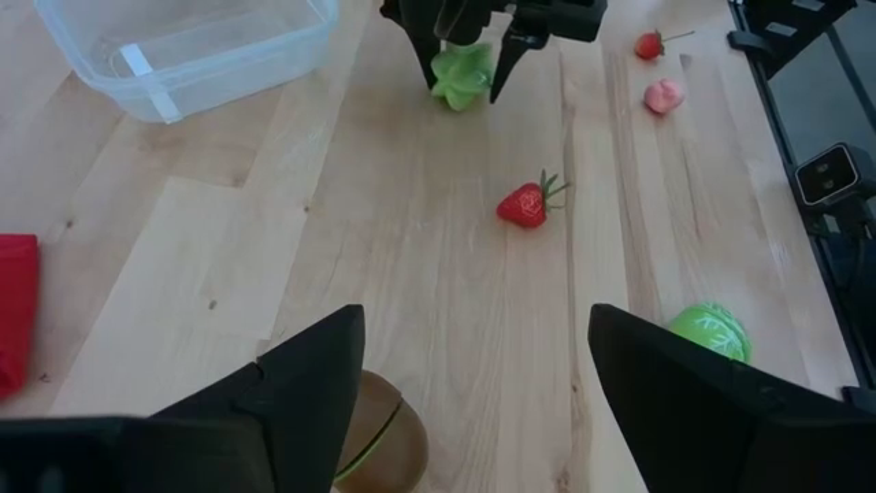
To drag a cursor across this photo from the strawberry @ (x=524, y=207) to the brown toy kiwi, which way would you move the mouse, left or right? -> left
Camera's view: is rightward or leftward the way to push the brown toy kiwi so it ends up touching the strawberry @ (x=524, y=207)? -> rightward
